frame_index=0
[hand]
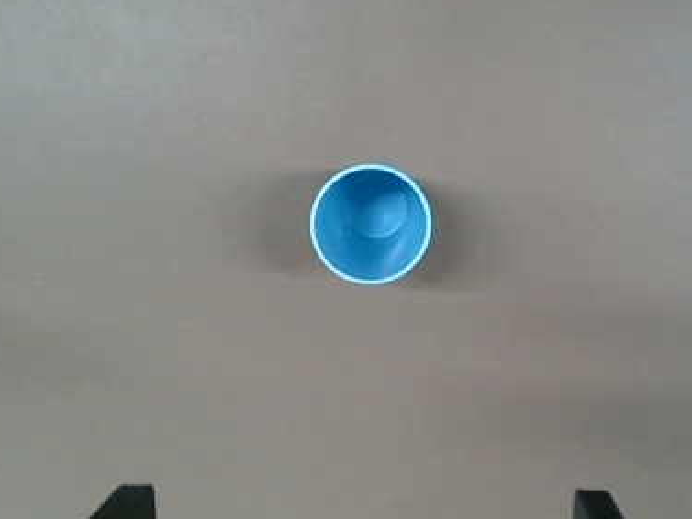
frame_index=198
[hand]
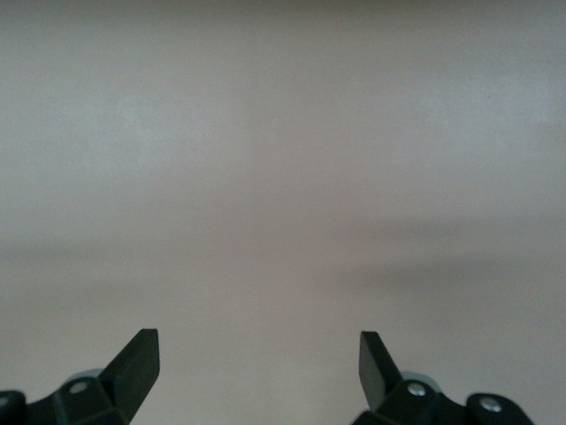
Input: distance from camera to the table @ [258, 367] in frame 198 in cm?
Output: 61.2 cm
